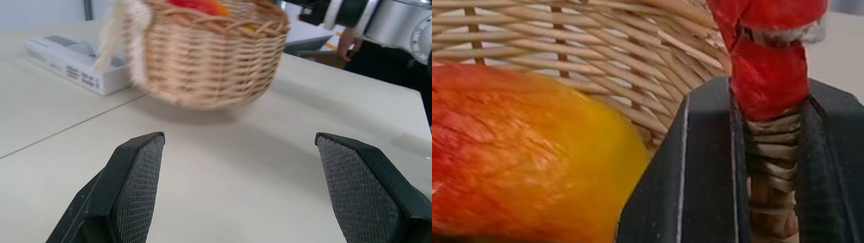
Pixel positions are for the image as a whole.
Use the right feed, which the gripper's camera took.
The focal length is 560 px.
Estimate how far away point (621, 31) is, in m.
0.198
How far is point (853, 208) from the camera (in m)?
0.064
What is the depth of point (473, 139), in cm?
14.6
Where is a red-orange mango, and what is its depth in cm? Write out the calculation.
Pixel: (444, 146)
Edge pixels: (437, 232), (465, 65)
Apparent size = √((465 − 437)² + (232 − 65)²) = 169 px
Physical size ≈ 4.8 cm
Distance from the camera = focal length × physical size / apparent size = 560 × 4.8 / 169 = 15.9 cm
